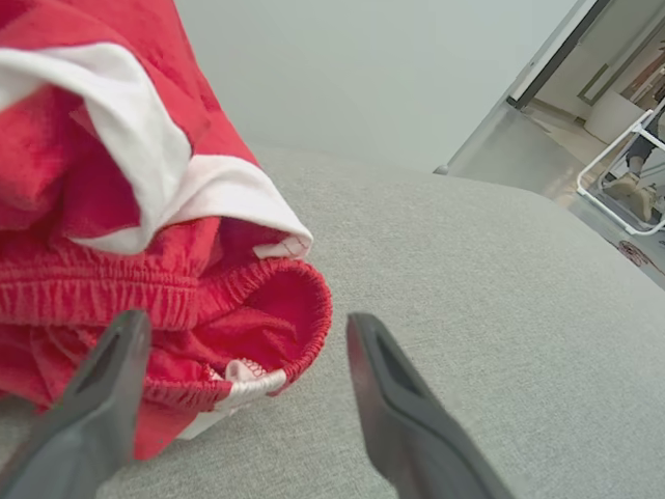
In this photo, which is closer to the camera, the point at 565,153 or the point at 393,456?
the point at 393,456

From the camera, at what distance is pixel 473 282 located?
1.547 feet

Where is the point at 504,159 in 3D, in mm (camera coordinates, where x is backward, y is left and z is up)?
(-3070, -922, 488)

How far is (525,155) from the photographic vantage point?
3366mm

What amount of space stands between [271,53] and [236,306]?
0.650m

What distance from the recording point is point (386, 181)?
554mm

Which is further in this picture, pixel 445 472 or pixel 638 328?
pixel 638 328

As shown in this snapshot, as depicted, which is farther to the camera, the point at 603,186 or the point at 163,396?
the point at 603,186

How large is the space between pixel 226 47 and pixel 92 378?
69.7cm

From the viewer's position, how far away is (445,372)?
0.347 metres

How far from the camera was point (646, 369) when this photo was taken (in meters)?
0.548

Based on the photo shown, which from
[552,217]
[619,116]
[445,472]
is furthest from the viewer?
[619,116]

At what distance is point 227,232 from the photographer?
178 millimetres

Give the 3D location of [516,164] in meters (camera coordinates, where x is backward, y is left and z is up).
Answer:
(-3.097, -0.991, 0.462)

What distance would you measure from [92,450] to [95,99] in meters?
0.070

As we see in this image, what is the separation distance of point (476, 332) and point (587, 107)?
475.4 centimetres

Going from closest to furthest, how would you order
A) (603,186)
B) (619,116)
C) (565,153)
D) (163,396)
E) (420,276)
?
1. (163,396)
2. (420,276)
3. (603,186)
4. (565,153)
5. (619,116)

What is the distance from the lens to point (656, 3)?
407.0 centimetres

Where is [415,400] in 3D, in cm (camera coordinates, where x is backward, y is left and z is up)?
(-8.5, -1.3, -2.5)

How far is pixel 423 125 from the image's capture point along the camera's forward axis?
1095mm

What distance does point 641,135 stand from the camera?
300.1cm

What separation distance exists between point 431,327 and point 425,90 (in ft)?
2.416

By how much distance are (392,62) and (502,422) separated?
71.1 cm
